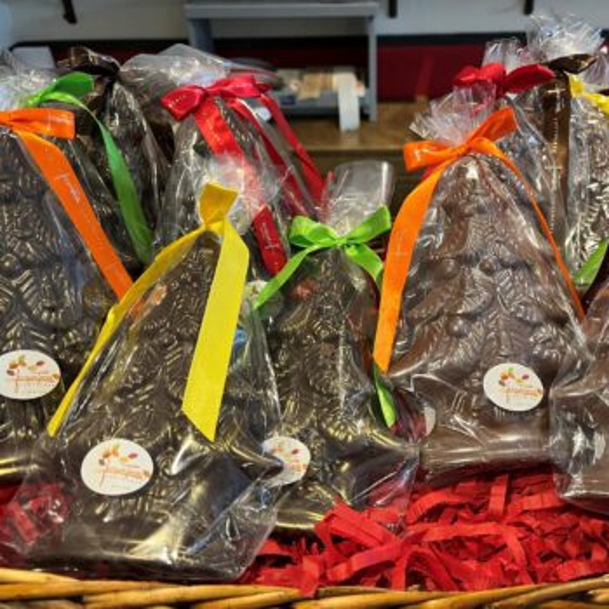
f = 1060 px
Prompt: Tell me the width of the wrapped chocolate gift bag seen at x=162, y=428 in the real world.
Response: about 11.6 centimeters

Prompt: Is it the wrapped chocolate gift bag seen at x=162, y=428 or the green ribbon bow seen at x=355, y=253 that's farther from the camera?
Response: the green ribbon bow

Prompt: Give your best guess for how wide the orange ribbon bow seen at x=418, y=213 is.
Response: about 12.2 centimeters

